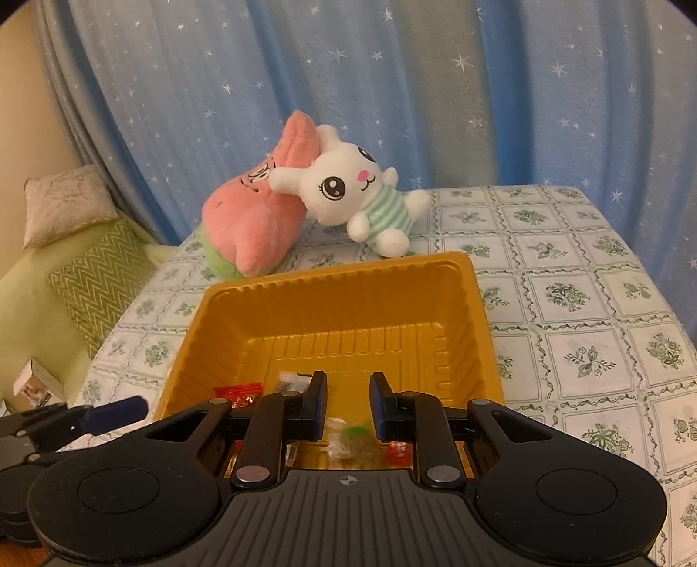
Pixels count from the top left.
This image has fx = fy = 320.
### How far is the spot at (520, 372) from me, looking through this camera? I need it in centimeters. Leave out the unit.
25.3

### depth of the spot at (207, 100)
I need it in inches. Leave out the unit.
26.1

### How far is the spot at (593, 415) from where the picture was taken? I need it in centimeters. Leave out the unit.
20.2

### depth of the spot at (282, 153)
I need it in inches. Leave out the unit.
14.9

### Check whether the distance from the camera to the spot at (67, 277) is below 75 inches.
yes

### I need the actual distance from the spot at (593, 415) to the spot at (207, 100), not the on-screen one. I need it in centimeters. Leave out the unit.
95.3

